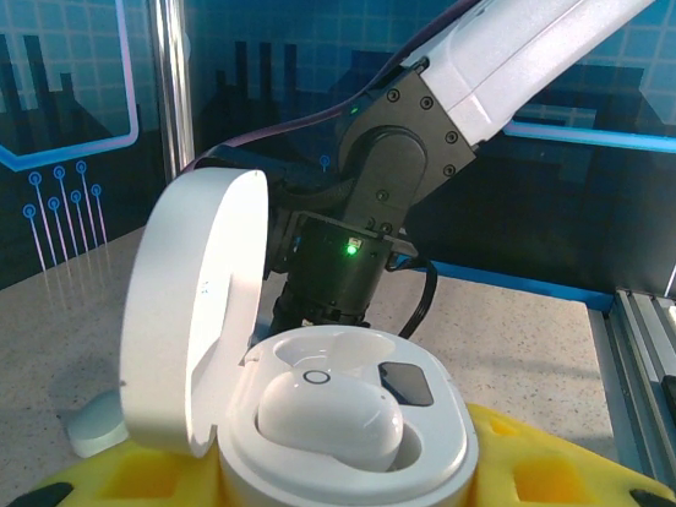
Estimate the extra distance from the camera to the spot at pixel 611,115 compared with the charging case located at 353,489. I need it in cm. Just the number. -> 54.1
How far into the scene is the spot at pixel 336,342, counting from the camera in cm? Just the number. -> 9.7
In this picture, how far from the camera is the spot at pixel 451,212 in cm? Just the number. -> 73.0
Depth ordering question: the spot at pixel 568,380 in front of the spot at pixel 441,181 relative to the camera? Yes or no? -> no
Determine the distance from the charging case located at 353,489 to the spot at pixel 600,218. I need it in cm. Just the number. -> 69.1
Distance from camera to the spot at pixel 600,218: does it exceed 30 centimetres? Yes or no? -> yes
